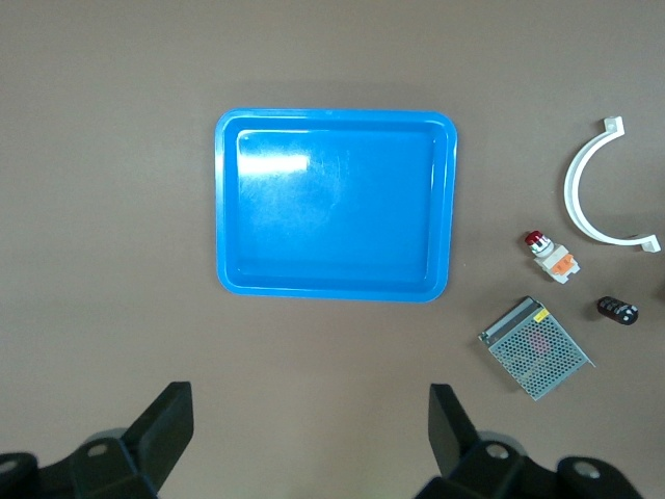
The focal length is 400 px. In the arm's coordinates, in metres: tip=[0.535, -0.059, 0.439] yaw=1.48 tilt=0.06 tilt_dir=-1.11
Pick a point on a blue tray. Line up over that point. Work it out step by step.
Blue tray: pixel (336, 198)
Where the gripper would land: (343, 260)
Offset right in the image: about -0.009 m
Offset up in the image: about 0.093 m
Image right, in the arm's axes = (cos(yaw), sin(yaw)) = (cos(1.48), sin(1.48)) = (0.091, 0.996)
Image up, in the arm's axes = (-sin(yaw), cos(yaw)) = (-0.996, 0.091)
Move = offset right * image right + offset up * image up = -0.009 * (0.091, 0.996) + 0.093 * (-0.996, 0.091) = (-0.093, -0.001) m
Goal = tip + move = (0.535, -0.059) + (-0.093, -0.001) = (0.442, -0.060) m
Distance to move = sqrt((-0.093)^2 + (-0.001)^2) = 0.093 m
Lined up before the move (within 0.02 m)? 0.093 >= 0.02, so no
